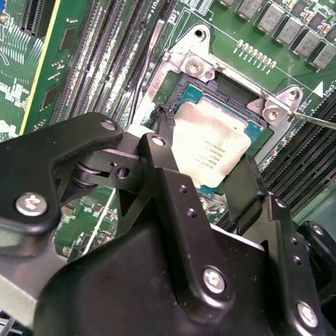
Query: Not the pixel distance, the real one: how far is the cpu at column 211, row 148 from the open socket at column 191, row 84, in cm? Number only.
Result: 4
Query: What's the distance to the cpu at column 211, row 148 from the camera position, in cm? Number only.
Result: 15
Query: What's the depth of the open socket at column 191, row 84 in this frame, in cm? Number only.
Result: 14
Query: Looking at this photo, what's the depth of the surface at column 242, row 27, in cm? Number only.
Result: 12
Query: hey which is further back, the surface at column 159, row 92 or the surface at column 38, row 181
Result: surface at column 159, row 92
